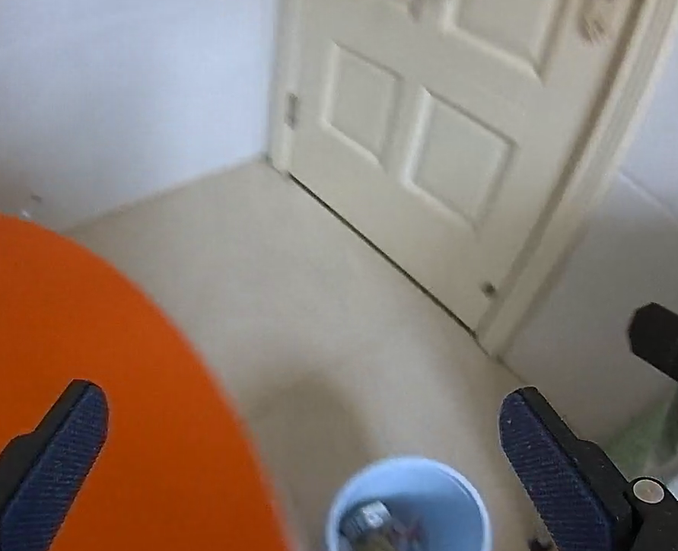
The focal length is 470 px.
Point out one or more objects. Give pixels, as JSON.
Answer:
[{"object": "orange table", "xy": [11, 368]}]

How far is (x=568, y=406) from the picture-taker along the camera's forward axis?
1156 millimetres

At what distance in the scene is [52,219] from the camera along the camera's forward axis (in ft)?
3.513

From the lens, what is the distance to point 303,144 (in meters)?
1.499

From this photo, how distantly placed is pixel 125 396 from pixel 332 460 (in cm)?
78.6

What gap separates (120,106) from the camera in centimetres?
101.1

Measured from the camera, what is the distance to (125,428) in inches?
9.55

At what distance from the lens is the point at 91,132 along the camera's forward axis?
39.43 inches

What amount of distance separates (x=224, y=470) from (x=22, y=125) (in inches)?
39.80

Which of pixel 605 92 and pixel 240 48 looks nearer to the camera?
pixel 605 92

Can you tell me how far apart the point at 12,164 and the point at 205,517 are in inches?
41.36

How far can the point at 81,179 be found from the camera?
1065mm

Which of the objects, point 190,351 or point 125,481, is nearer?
point 125,481

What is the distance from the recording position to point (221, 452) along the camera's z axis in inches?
9.65

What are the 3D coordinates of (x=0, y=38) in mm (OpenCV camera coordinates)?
(-699, -482, 702)

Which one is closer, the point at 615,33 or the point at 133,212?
the point at 615,33

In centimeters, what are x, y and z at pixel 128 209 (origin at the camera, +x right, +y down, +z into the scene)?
(-61.3, -18.5, 127.2)

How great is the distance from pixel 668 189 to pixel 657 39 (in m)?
0.280
